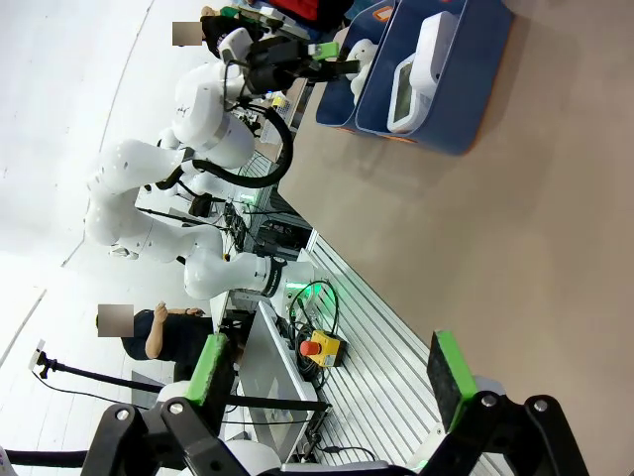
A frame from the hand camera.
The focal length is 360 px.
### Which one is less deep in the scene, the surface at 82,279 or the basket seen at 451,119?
the basket seen at 451,119

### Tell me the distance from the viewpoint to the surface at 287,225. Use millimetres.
about 2612 mm

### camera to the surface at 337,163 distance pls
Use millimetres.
about 821 mm

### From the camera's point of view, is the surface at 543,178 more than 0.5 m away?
nope

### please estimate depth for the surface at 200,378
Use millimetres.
about 106 mm

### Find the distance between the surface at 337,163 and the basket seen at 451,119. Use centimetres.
about 42.3 cm

